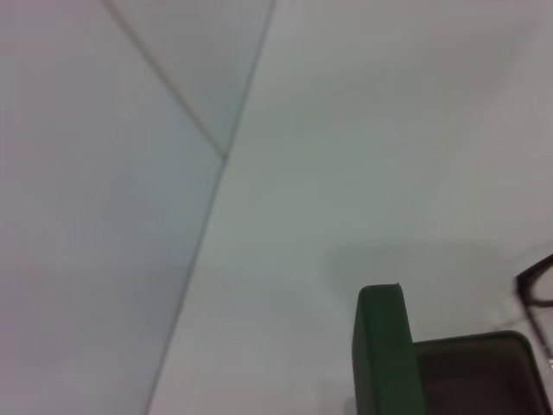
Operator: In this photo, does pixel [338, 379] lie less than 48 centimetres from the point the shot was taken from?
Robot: Yes.
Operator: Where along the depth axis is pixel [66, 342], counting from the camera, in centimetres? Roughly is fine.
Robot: 29 centimetres.
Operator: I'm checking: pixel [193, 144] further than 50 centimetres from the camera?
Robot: No.
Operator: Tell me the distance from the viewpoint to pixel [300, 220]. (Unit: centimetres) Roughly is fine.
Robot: 41 centimetres.
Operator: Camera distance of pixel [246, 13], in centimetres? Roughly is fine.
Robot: 50 centimetres.
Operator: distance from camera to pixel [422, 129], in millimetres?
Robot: 403 millimetres.
